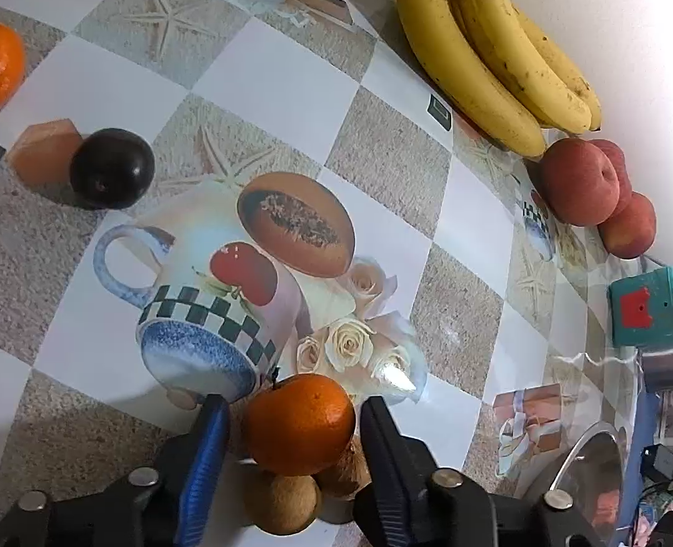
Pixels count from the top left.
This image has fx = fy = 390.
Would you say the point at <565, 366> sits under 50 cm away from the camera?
yes
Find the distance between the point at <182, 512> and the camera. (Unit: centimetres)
The depth is 6.2 cm.
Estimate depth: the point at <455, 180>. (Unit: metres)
Roughly 0.208 m.
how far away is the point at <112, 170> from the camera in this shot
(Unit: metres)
Approximately 0.099 m.
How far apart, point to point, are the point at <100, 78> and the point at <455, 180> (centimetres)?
Looks like 18.5 cm.
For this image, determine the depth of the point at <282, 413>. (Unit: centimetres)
Around 10.3 cm.
